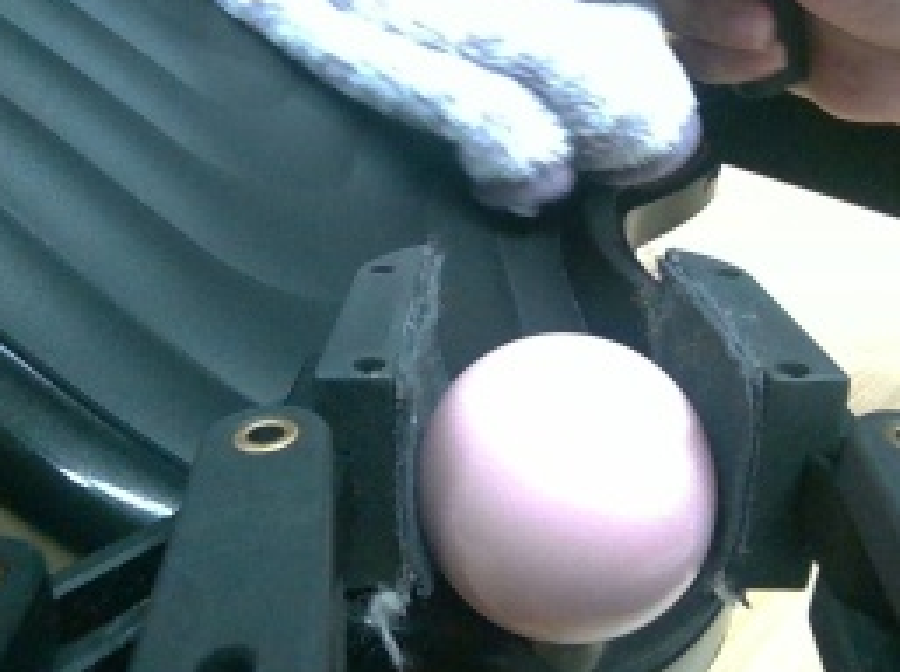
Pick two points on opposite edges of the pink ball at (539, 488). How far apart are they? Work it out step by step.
Actual span ≈ 3.2 cm
Endpoints: (418, 488), (712, 488)
Span in the image = 712 − 418 = 294 px
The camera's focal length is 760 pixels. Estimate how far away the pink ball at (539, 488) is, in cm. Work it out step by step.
Depth = focal length × actual span / span in the image = 760 × 3.2 / 294 = 8.3 cm
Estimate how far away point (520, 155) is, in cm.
19.0
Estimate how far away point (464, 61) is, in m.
0.196
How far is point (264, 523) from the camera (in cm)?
6.1
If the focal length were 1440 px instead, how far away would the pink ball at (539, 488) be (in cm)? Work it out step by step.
Depth = focal length × actual span / span in the image = 1440 × 3.2 / 294 = 15.7 cm
